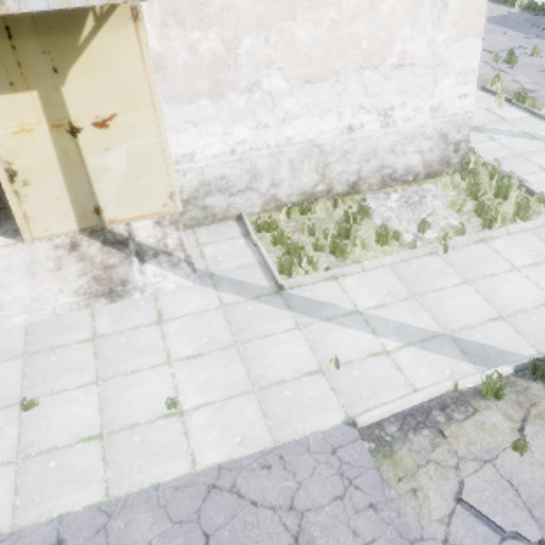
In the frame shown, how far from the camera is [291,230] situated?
10110 millimetres

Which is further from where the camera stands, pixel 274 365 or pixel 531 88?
pixel 531 88

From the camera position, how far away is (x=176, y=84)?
32.4ft

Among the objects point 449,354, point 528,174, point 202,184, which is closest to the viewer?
point 449,354

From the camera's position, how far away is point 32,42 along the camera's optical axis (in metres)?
8.97

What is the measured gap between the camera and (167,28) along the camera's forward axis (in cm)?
938

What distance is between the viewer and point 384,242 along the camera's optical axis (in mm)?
10298

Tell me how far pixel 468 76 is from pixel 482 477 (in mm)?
8385

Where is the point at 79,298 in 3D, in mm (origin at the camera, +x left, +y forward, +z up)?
(3170, 9669, -450)

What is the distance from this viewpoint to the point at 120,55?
938 cm

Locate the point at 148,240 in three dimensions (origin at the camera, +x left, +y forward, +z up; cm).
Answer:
(225, 1062, 57)

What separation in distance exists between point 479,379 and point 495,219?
14.7 ft

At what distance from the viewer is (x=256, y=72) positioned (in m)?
10.1

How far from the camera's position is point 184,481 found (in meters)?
6.59

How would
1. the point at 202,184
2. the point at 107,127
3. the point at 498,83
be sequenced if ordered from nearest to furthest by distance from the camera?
the point at 107,127 < the point at 202,184 < the point at 498,83

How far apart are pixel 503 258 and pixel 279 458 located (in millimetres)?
5618

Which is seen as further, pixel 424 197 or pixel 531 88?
pixel 531 88

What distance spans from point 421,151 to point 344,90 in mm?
2387

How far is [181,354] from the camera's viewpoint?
8.38 metres

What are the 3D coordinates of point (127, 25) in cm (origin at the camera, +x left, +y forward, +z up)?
(224, 919, 388)

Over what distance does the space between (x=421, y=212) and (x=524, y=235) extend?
1996mm

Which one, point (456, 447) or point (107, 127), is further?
point (107, 127)

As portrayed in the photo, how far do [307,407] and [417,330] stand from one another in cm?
222
